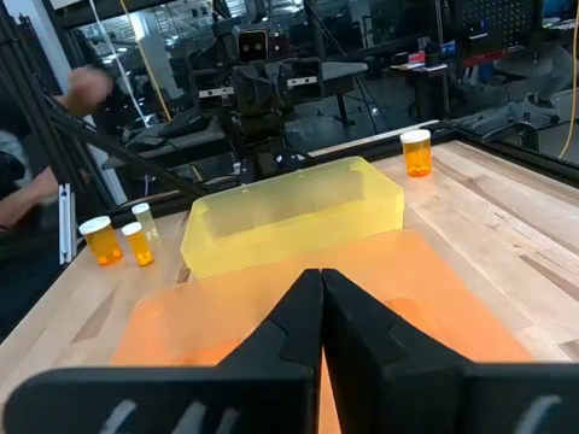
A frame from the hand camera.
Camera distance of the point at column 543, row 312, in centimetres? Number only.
31.3
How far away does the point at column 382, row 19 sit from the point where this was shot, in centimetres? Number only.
338.3
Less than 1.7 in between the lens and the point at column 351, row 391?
no
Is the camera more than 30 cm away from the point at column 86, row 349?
yes
